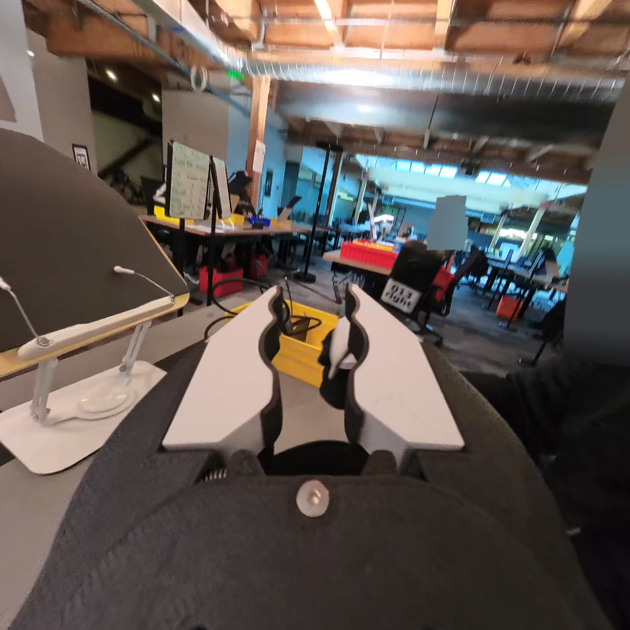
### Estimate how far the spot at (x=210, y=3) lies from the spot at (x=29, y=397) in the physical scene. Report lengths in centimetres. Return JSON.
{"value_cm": 520}

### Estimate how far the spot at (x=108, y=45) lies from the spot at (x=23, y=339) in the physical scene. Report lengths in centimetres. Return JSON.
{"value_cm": 716}

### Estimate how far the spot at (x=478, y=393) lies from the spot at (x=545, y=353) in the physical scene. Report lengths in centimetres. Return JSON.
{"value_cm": 414}

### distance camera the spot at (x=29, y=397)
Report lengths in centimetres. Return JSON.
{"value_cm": 43}

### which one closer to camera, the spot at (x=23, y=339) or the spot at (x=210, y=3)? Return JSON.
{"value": "spot at (x=23, y=339)"}

